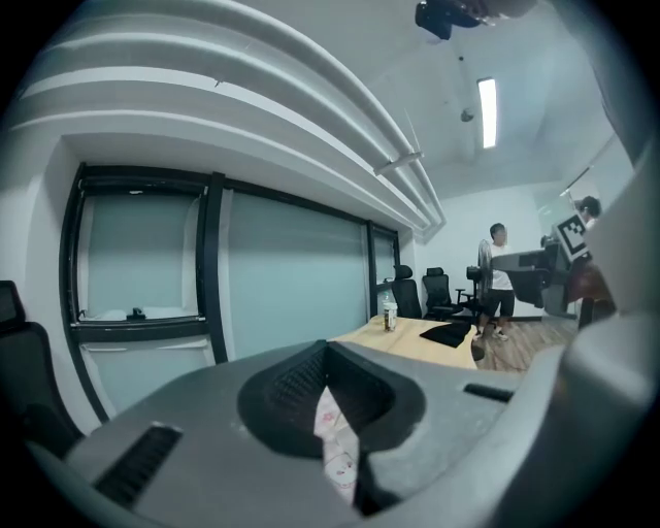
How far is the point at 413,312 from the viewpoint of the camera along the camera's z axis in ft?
5.316

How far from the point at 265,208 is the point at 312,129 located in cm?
64.2

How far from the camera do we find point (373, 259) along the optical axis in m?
1.931

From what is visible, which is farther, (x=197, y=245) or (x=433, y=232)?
(x=433, y=232)

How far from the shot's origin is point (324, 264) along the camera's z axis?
1471 mm

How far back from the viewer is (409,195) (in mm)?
1666

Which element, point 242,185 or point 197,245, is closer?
point 197,245

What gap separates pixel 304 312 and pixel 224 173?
1.185m

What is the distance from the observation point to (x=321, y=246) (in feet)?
4.799

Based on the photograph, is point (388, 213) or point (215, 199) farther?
point (388, 213)

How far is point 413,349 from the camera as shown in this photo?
27.22 inches

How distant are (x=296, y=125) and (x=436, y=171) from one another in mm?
3816

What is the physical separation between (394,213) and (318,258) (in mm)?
1280

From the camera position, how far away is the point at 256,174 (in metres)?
0.851

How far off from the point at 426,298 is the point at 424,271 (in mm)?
553

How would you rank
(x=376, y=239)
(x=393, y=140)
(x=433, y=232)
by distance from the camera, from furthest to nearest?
(x=433, y=232) → (x=376, y=239) → (x=393, y=140)

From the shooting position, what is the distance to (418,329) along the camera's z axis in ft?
3.037

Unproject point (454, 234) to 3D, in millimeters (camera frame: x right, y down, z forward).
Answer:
(2651, -618, 2747)

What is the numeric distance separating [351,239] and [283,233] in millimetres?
868

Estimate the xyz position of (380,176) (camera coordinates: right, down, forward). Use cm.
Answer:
(51.3, -87.8, 140.7)

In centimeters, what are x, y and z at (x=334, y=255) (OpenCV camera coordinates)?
(5.7, -8.7, 158.1)

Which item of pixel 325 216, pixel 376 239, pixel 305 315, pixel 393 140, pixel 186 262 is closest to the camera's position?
pixel 186 262

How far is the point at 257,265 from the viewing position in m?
1.032
